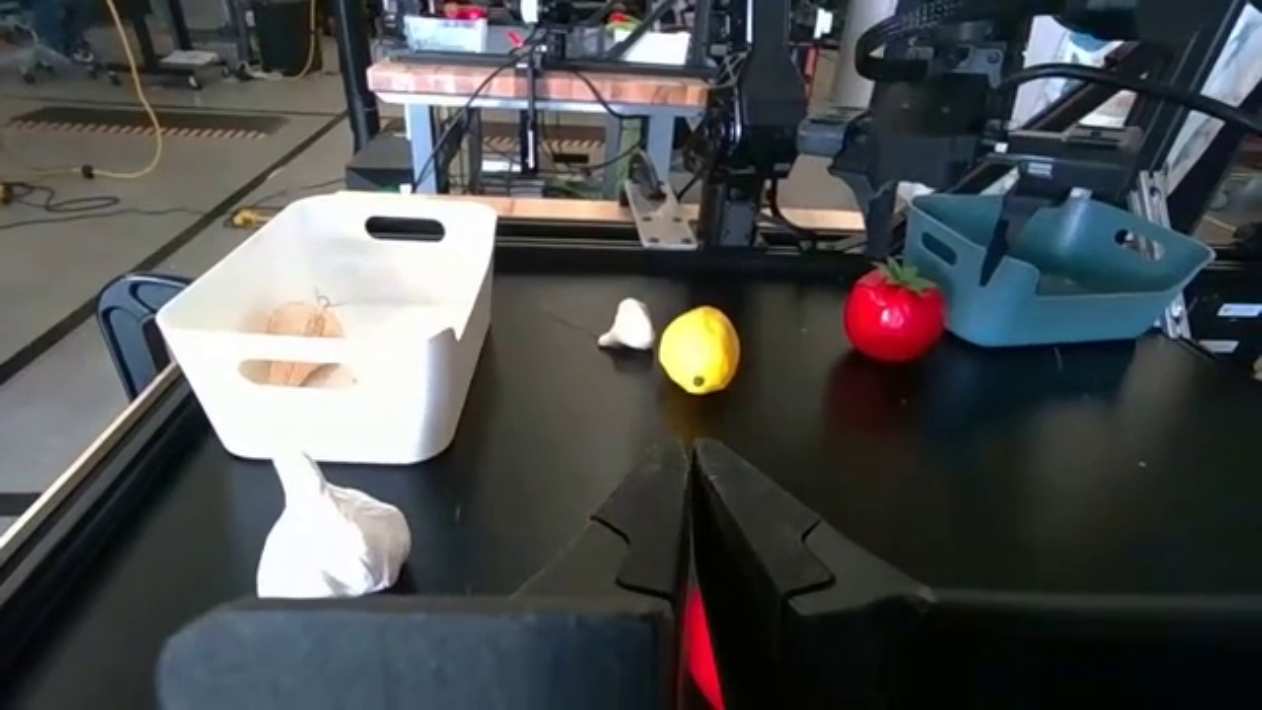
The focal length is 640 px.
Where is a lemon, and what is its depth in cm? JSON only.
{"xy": [699, 352], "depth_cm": 39.9}
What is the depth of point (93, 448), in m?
0.313
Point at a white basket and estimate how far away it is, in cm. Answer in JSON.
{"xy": [405, 288], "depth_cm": 47.8}
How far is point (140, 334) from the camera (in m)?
0.426
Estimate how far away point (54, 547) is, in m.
0.268
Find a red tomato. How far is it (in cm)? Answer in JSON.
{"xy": [896, 306], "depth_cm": 43.7}
